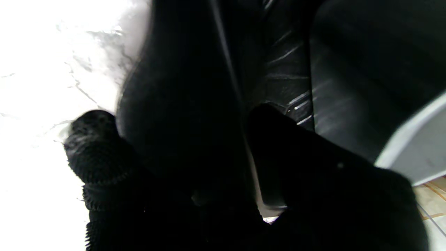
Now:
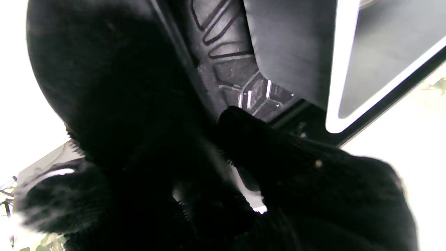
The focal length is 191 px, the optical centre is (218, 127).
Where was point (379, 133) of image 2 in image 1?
out of view
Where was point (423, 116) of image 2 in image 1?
out of view
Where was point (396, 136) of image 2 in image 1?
out of view
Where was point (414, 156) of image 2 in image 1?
out of view
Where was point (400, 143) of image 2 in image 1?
out of view
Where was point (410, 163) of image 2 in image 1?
out of view
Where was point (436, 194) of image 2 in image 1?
out of view
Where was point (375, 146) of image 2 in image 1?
out of view
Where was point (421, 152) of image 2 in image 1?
out of view
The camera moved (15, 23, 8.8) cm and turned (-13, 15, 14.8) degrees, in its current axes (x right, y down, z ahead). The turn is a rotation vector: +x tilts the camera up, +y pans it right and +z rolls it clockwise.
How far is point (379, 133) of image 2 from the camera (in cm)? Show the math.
Match in image 1: out of view, so can't triangulate
Depth ~ 56.6 cm
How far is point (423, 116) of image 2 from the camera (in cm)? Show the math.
Match in image 1: out of view, so can't triangulate
Depth ~ 58.9 cm
